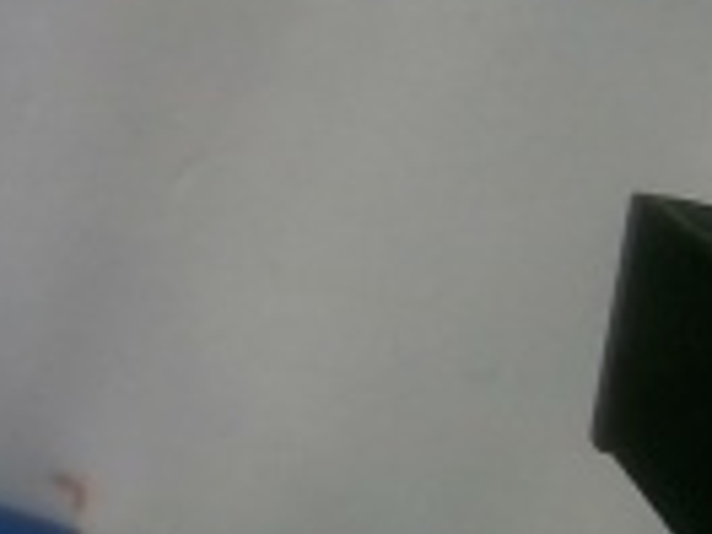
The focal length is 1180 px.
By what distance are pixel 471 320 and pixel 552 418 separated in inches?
1.18

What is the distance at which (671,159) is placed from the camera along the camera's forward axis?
279 mm

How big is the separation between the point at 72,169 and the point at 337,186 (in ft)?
0.20

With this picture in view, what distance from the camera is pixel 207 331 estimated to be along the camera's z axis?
27.6 cm

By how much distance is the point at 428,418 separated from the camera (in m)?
0.29

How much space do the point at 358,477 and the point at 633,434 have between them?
7.16 inches

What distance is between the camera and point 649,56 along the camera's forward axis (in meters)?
0.27

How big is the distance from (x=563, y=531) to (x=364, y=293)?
0.246 ft

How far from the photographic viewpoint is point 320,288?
27.7 centimetres

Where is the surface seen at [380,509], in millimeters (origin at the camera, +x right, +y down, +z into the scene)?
(4, 58, 291)

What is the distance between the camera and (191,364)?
278mm

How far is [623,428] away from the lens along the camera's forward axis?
0.378 feet

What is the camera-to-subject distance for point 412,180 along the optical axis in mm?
273

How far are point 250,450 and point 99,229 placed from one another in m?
0.06

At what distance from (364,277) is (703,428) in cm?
17.9

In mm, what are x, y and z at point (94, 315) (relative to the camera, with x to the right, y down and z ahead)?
(-62, 12, 272)

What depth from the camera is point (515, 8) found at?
26.7cm

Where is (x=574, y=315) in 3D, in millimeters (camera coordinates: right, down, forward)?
(47, 11, 285)
